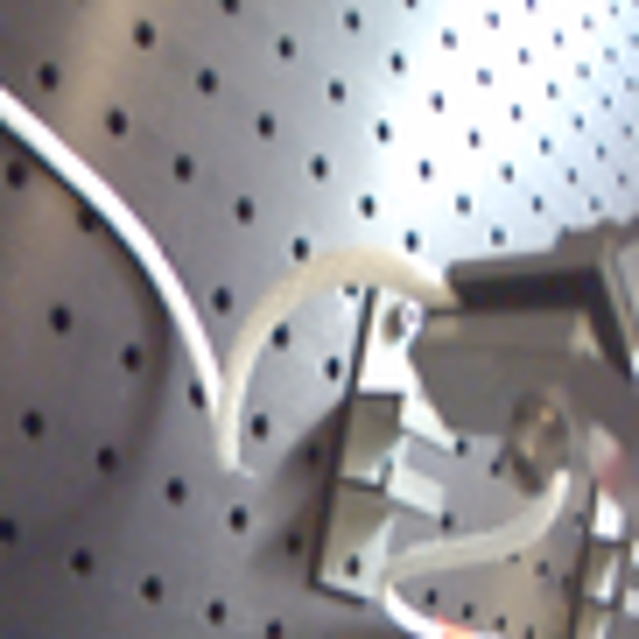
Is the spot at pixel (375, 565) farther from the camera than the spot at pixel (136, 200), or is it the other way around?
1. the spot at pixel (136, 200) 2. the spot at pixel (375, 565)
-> 2
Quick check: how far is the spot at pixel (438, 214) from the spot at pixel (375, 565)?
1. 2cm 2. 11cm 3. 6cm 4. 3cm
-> 2
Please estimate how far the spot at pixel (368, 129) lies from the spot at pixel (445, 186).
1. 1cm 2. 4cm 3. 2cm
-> 2
